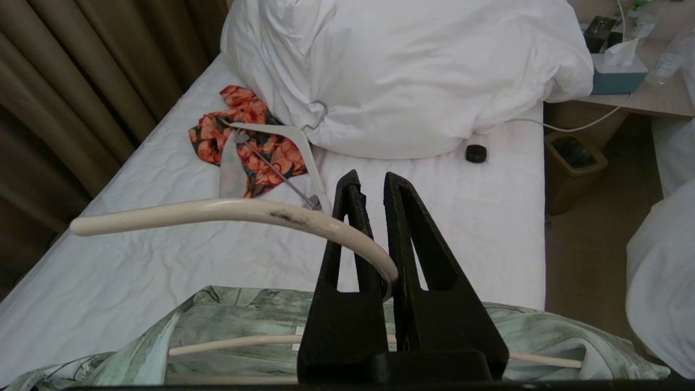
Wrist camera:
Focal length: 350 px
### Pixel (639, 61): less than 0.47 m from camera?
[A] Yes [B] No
B

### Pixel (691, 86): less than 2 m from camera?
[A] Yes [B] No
A

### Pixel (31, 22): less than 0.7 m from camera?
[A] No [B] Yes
A

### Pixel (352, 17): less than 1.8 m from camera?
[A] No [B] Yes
B

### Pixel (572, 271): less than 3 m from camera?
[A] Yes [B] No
A

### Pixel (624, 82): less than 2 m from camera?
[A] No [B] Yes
B

